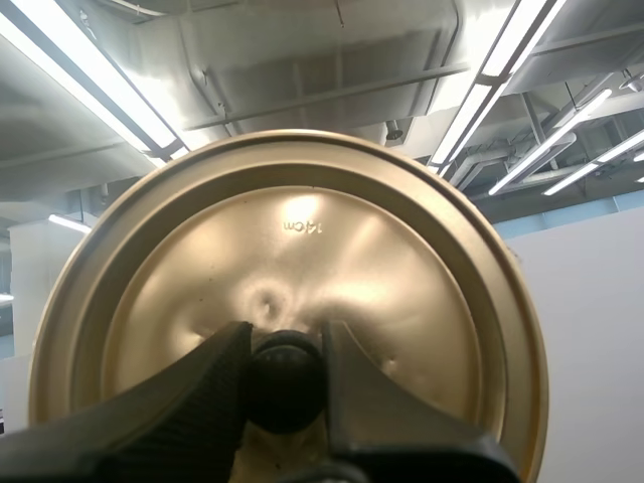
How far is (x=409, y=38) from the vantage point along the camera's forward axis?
1.958m

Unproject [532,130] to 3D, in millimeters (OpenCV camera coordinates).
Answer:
(2291, -1242, 4374)

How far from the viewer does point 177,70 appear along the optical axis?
6.262ft

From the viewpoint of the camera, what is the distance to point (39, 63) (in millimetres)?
1457

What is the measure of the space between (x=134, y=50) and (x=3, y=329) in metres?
3.679

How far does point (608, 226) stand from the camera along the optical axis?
59.2cm

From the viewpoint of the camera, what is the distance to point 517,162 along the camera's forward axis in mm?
4547

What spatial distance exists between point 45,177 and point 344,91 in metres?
2.070

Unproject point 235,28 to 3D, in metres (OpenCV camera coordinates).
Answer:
(-0.449, -1.020, 1.869)

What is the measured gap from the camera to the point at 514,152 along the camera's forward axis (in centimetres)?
465.3

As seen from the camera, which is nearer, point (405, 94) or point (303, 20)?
point (303, 20)

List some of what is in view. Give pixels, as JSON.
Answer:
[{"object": "lid", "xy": [292, 242]}]

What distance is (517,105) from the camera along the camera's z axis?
13.127 feet

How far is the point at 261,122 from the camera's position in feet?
8.100

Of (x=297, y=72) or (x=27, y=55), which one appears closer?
(x=27, y=55)

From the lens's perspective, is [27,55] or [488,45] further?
[488,45]

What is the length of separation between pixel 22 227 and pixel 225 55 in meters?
3.222

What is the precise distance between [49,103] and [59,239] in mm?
2243
